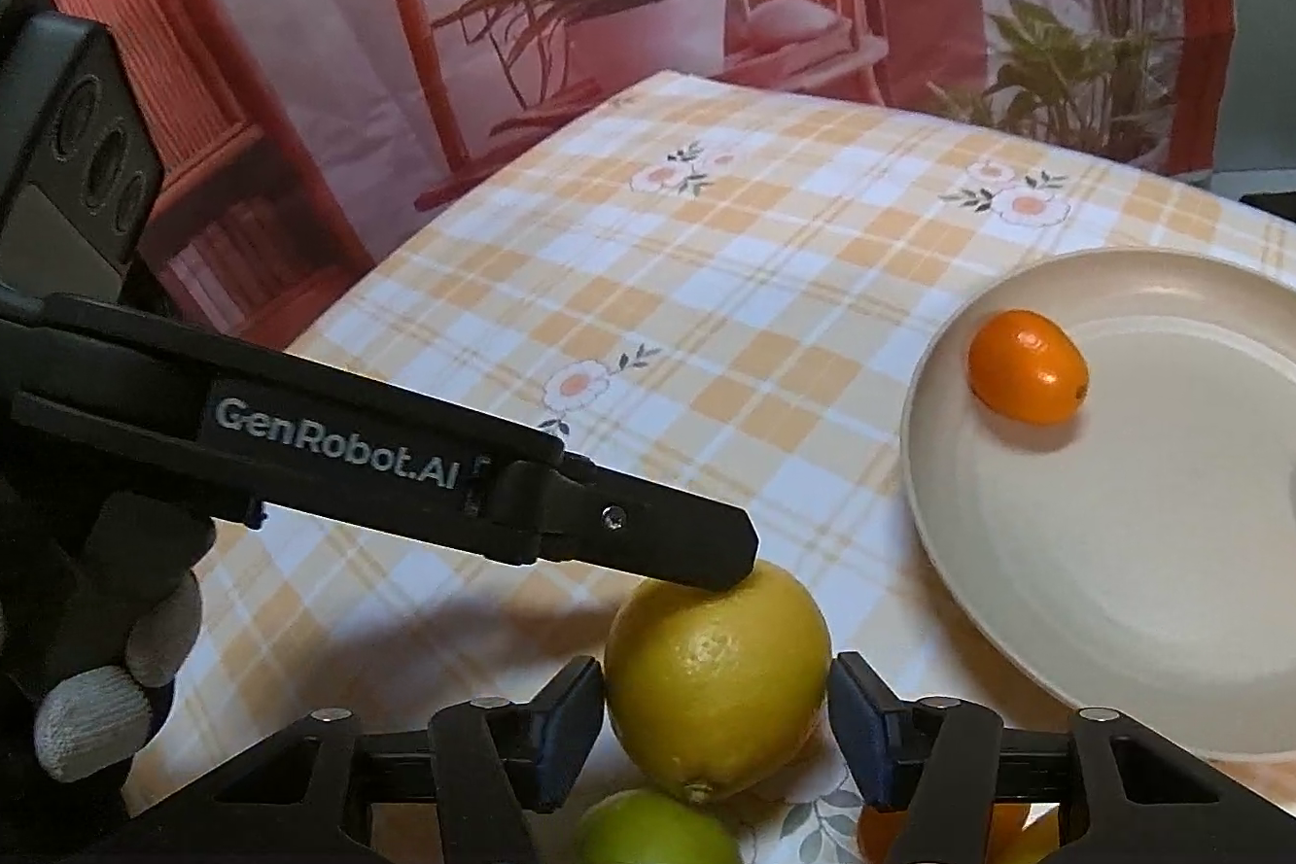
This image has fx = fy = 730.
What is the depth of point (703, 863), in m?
0.13
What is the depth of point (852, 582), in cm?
21.4
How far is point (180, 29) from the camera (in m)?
0.37
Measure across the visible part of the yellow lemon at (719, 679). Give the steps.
True size ≈ 4.0 cm
Edge pixels: (705, 592), (738, 791)
Apparent size = √((738 - 705)² + (791 - 592)²) = 202 px
